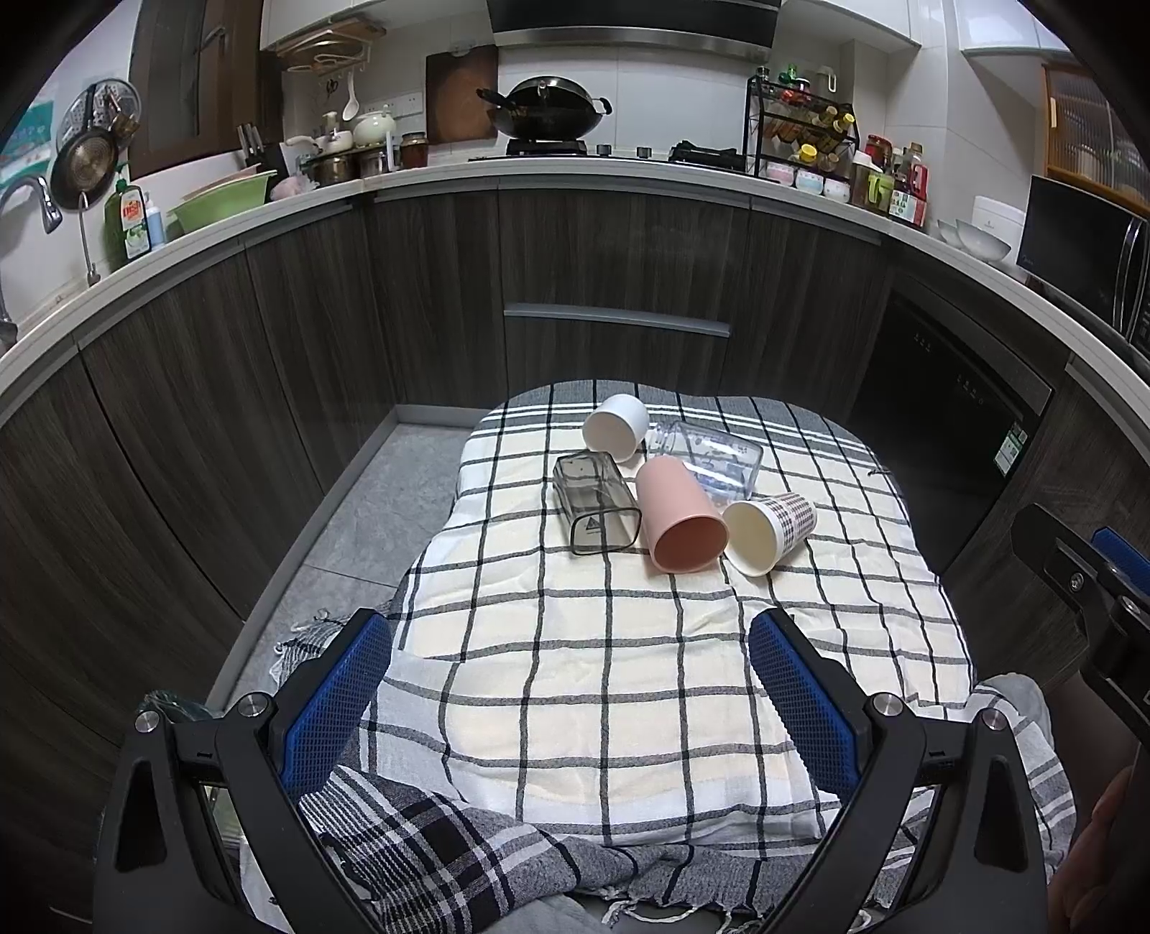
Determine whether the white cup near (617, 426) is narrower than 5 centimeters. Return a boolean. False
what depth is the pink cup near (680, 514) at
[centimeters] 36.8 centimeters.
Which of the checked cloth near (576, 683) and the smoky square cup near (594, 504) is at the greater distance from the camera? The smoky square cup.
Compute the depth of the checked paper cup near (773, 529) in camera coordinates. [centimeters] 36.0 centimeters.
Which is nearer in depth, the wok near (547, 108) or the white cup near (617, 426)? The white cup.
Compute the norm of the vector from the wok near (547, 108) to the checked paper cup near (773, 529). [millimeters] 1147 millimeters.
